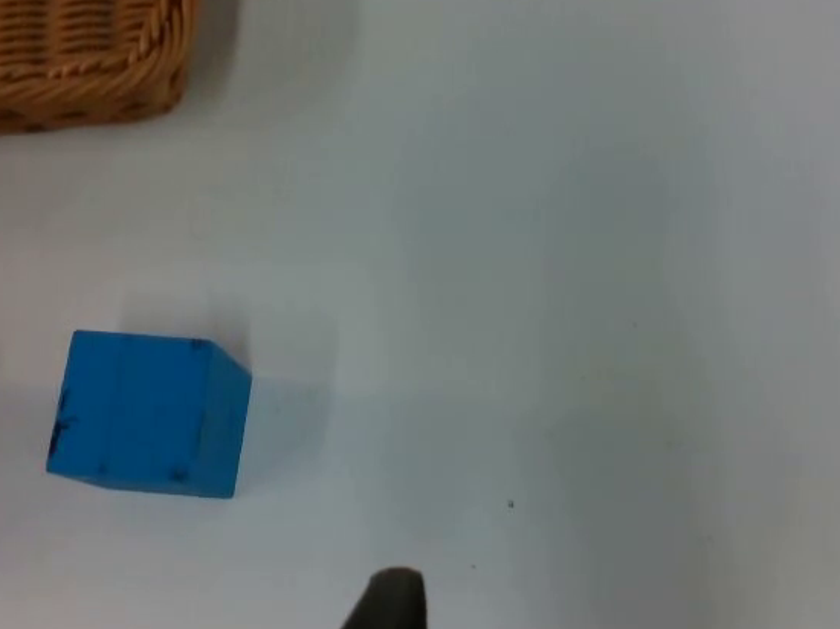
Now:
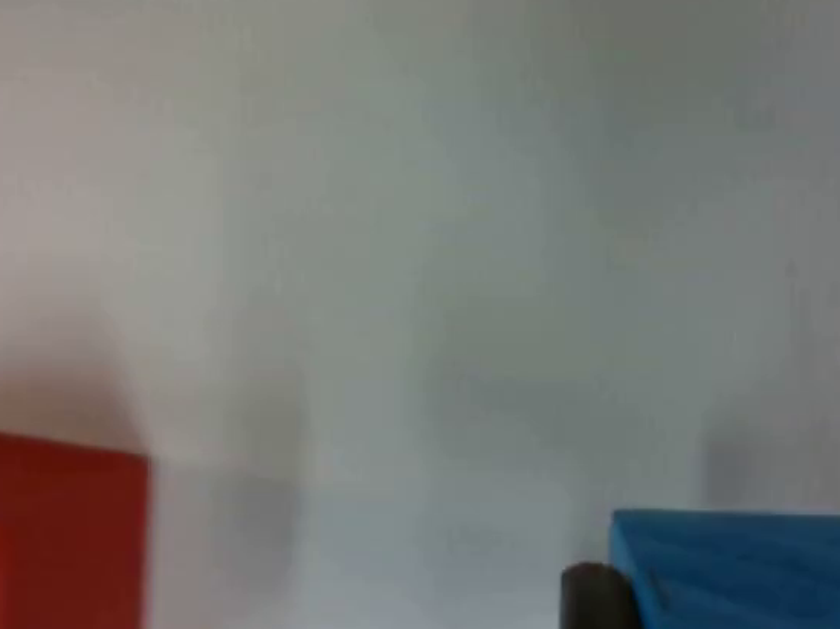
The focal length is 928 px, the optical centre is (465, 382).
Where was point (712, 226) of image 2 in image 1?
[177, 267]
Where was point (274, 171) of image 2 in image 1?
[2, 246]
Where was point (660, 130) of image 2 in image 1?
[158, 231]
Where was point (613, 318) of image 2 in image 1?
[137, 303]
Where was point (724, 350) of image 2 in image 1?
[181, 315]
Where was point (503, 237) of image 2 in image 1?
[93, 271]
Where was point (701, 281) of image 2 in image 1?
[173, 288]
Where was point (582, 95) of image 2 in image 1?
[128, 218]
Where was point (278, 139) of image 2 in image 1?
[5, 234]
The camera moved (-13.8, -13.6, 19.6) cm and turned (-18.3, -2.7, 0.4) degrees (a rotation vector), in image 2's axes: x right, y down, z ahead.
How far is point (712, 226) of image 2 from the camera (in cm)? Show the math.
Match in image 1: (177, 267)
Lens distortion: small
Corrected for the turn = (177, 267) rotated by (18.3, 2.7, -0.4) degrees = (197, -52)
Parallax in x = 197 − 712 = -515 px
Pixels from centre = 197 − 465 = -268 px
Depth = (focal length × move right − pixels from centre × move ahead) ÷ parallax = (928 × (-13.8) − (-268) × 19.6) ÷ (-515) = (-12806.4 − (-5252.8)) ÷ (-515) = -7553.6 ÷ (-515) = 14.7 cm
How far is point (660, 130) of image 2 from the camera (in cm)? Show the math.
Match in image 1: (158, 231)
Lens distortion: small
Corrected for the turn = (158, 231) rotated by (18.3, 2.7, -0.4) degrees = (173, -94)
Parallax in x = 173 − 660 = -487 px
Pixels from centre = 173 − 465 = -292 px
Depth = (focal length × move right − pixels from centre × move ahead) ÷ parallax = (928 × (-13.8) − (-292) × 19.6) ÷ (-487) = (-12806.4 − (-5723.2)) ÷ (-487) = -7083.2 ÷ (-487) = 14.5 cm
